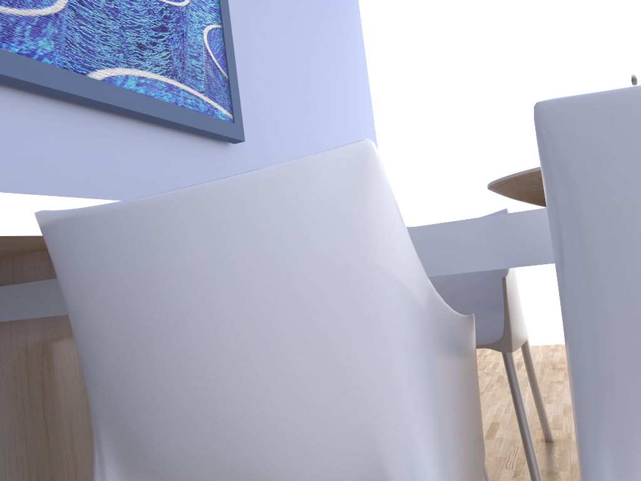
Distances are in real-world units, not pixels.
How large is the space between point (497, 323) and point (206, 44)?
1401mm

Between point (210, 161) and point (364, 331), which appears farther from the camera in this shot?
point (210, 161)

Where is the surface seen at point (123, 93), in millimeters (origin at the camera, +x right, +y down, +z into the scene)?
(-562, -421, 1584)

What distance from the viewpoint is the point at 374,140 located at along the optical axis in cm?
390

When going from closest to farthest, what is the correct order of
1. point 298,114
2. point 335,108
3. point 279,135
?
point 279,135
point 298,114
point 335,108

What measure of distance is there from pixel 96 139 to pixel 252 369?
1.25 meters

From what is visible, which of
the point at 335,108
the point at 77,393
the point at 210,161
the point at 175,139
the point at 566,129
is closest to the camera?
the point at 566,129

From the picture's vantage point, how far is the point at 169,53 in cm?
181

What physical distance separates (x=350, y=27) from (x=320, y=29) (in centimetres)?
59

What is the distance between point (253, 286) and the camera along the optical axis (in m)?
0.51

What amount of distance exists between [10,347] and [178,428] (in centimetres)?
75

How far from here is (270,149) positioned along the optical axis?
8.18ft

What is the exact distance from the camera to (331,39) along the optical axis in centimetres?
339

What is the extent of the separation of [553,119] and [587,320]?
0.16m

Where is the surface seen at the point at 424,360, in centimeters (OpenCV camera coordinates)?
(10, 12, 55)

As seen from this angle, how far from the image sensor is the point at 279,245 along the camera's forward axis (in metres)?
0.50

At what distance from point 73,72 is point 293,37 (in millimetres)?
1660

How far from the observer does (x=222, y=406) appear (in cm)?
55

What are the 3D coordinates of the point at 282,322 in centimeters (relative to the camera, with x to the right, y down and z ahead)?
(-4, 8, 52)

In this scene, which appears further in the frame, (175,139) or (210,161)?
(210,161)

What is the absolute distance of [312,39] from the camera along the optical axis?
311cm

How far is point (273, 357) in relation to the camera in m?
0.52

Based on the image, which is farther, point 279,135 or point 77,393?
point 279,135
